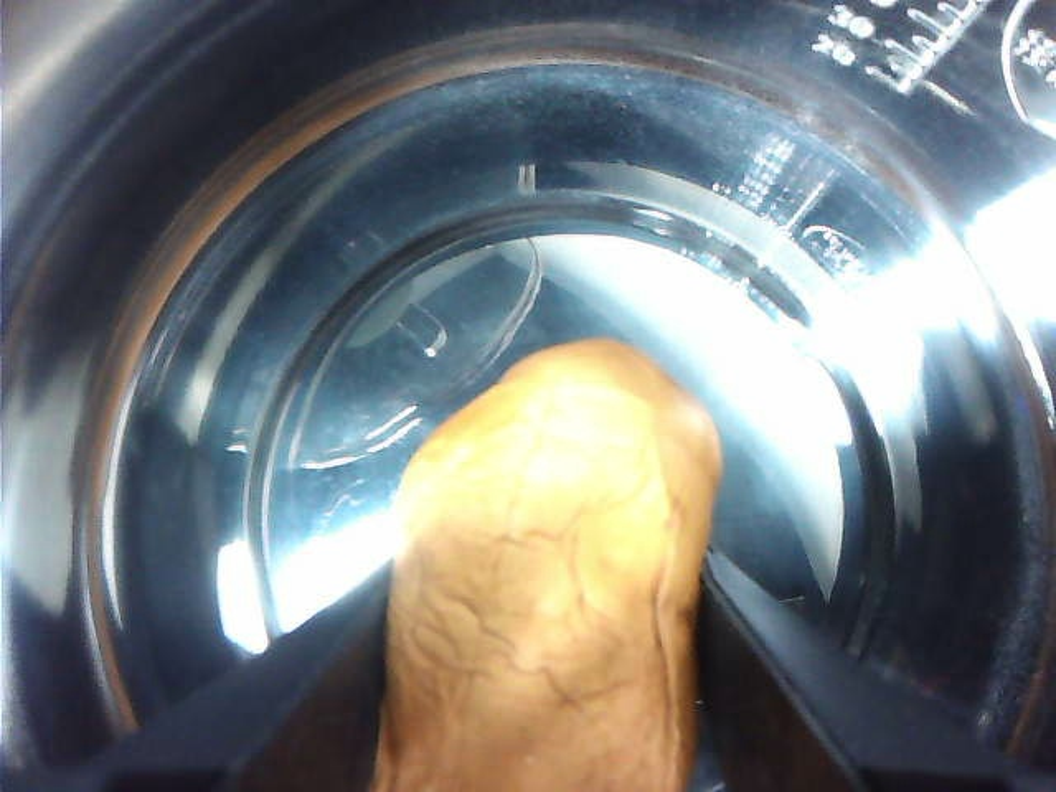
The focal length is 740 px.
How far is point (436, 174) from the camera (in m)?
0.155
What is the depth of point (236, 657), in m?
0.157
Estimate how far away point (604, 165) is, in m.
0.154
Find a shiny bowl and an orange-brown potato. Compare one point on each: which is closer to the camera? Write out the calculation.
Shiny bowl: pixel (198, 330), depth ≈ 15.5 cm
Orange-brown potato: pixel (555, 560), depth ≈ 9.4 cm
Comparison: 9.4 < 15.5
Closer to the camera: orange-brown potato
